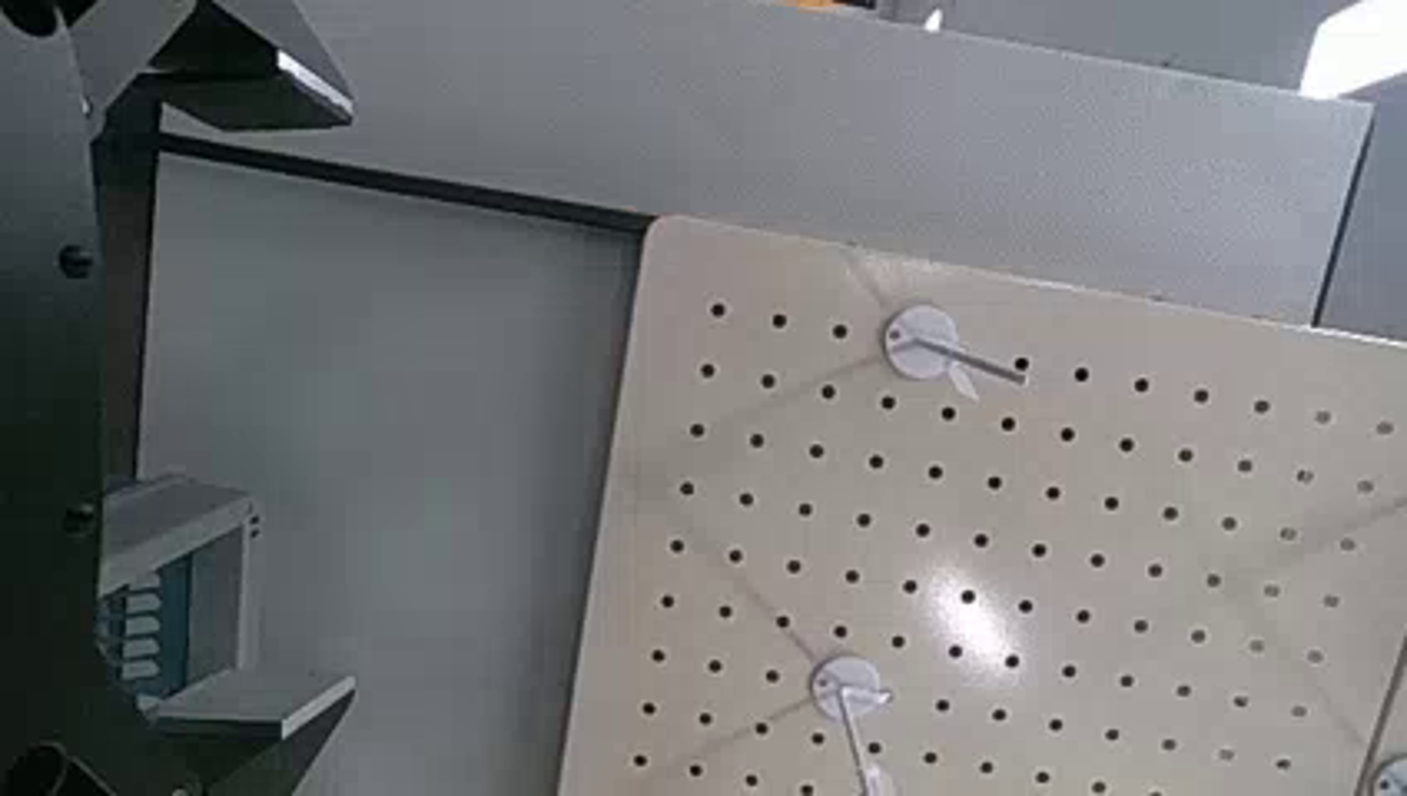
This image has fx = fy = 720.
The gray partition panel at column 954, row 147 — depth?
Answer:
355mm
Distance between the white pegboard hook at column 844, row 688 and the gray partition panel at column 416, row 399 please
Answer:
262mm
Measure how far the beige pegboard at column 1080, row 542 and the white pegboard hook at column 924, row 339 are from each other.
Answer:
126mm
